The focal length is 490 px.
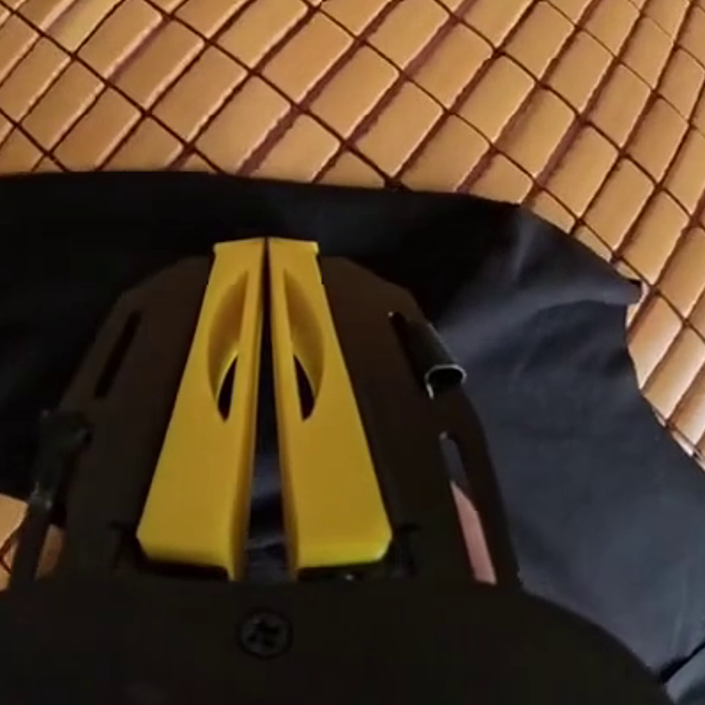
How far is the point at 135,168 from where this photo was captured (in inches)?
6.77

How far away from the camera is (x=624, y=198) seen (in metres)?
0.195

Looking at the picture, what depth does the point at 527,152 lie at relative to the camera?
0.189 meters

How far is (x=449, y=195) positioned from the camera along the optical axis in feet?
0.593

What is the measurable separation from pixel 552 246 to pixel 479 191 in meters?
0.036

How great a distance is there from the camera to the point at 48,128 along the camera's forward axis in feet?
0.543

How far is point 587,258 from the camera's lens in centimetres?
18.1

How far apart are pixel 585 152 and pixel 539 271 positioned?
0.064 meters

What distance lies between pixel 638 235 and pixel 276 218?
0.157m

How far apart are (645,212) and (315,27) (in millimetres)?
166

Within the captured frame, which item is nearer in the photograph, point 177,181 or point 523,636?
point 523,636

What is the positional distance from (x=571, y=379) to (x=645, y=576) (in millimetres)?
117

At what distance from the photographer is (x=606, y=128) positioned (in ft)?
0.629

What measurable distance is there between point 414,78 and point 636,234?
0.118 meters

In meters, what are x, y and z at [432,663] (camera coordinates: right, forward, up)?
(0.010, 0.050, -0.034)

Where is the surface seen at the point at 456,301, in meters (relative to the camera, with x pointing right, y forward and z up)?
(0.037, 0.174, 0.017)

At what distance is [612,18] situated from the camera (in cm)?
18.8

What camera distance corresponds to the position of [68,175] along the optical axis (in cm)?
16.6

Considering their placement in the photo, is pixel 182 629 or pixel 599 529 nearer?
pixel 182 629

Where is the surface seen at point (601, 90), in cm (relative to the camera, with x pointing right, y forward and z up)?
(11.8, 19.0, 11.0)
